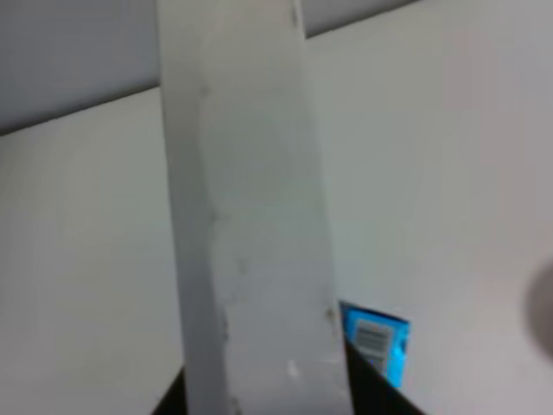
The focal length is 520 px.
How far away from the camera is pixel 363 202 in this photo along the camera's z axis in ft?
1.357

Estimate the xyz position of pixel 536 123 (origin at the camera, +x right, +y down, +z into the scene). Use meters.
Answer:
(0.209, -0.072, 0.433)

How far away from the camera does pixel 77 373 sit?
0.383 metres

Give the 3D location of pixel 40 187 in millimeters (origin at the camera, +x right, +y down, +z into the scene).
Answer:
(-180, -17, 394)

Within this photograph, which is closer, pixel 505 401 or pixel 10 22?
pixel 10 22

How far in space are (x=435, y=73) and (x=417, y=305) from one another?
0.617 ft

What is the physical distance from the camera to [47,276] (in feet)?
1.272

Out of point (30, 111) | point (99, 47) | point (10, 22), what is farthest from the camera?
point (30, 111)

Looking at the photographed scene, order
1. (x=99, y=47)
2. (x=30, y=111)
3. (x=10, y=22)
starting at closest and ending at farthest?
(x=10, y=22), (x=99, y=47), (x=30, y=111)

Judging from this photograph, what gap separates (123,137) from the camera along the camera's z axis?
40.3 cm

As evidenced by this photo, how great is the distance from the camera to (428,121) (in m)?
0.426

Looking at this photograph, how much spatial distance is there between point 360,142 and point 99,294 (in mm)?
231

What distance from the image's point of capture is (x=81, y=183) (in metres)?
0.397

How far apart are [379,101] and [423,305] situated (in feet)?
0.543

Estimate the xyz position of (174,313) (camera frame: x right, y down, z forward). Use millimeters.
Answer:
(-79, 77, 392)

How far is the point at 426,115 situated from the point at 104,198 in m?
0.262

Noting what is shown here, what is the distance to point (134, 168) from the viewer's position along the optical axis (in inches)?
15.80

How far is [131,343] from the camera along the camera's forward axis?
1.274ft

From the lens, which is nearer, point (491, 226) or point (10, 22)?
point (10, 22)

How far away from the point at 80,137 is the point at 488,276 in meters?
0.333

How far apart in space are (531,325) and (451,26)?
250 millimetres

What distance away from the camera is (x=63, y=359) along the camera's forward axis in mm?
383
